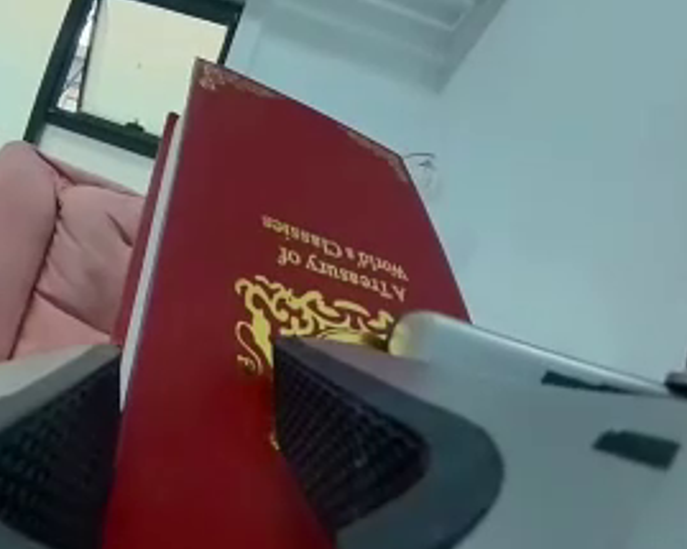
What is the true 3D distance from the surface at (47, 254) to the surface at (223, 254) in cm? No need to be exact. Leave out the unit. 51
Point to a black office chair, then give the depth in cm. Not in the image.
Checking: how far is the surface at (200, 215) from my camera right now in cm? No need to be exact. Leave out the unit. 12
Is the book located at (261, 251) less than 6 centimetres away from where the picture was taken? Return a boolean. False
